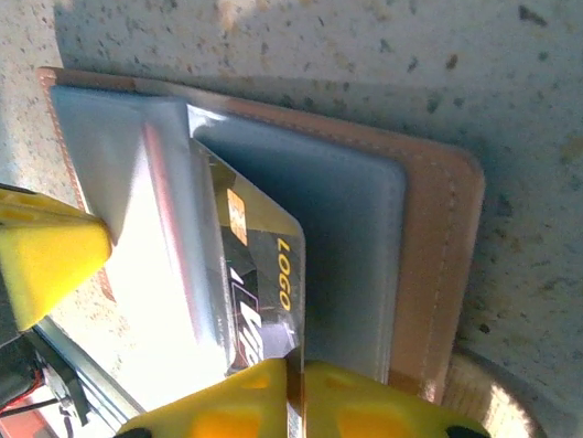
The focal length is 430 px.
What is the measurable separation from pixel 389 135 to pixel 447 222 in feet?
0.059

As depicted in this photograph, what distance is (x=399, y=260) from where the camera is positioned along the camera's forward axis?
0.269 ft

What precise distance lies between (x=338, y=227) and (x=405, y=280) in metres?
0.016

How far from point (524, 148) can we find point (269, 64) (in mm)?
53

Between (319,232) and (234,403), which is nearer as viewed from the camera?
(234,403)

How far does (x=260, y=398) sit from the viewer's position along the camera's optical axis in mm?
72

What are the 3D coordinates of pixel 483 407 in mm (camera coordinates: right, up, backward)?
(39, -38, -87)

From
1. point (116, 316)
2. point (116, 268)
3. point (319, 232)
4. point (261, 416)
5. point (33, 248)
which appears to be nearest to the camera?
point (261, 416)

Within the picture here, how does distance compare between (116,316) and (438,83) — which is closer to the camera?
(438,83)

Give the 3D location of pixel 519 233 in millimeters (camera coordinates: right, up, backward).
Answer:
(38, -2, -71)

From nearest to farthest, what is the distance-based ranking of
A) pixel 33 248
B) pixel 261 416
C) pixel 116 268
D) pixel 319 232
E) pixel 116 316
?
pixel 261 416
pixel 319 232
pixel 33 248
pixel 116 268
pixel 116 316

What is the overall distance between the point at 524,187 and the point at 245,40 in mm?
63

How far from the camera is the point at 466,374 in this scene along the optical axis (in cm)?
8.7

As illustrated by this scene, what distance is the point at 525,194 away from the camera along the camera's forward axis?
0.068 meters

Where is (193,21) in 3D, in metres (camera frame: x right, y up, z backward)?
(-0.023, 0.047, -0.102)

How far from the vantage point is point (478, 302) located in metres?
0.081

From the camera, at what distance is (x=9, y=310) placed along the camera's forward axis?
0.130 metres

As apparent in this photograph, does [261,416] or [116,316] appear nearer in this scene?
[261,416]

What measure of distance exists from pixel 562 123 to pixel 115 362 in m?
0.273

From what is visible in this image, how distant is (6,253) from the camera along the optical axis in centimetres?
12.6

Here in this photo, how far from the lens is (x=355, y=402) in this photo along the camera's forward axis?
71 mm

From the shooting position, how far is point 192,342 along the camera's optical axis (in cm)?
15.5

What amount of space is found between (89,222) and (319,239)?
97mm
